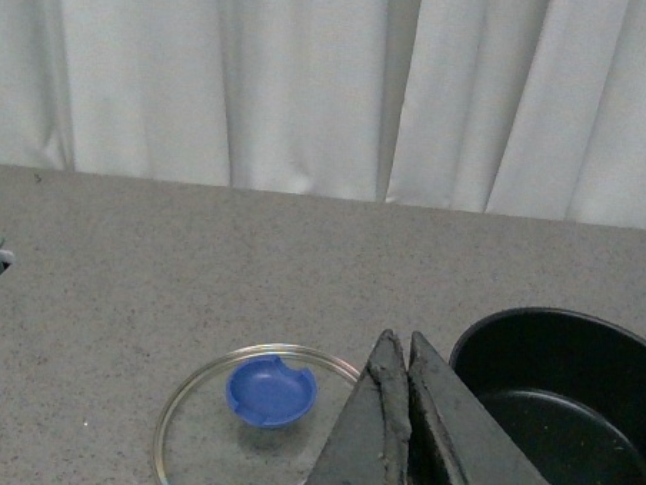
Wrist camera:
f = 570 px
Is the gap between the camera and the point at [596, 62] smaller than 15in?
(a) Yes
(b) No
(b)

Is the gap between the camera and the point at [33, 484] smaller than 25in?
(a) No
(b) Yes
(b)

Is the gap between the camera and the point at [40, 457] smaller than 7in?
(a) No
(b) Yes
(a)

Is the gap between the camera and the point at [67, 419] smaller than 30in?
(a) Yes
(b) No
(a)

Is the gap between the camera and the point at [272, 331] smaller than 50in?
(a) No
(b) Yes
(b)

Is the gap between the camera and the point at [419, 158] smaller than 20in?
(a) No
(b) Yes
(a)

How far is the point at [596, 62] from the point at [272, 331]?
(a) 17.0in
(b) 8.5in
(a)

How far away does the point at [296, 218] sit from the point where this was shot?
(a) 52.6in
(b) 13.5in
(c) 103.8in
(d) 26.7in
(d)

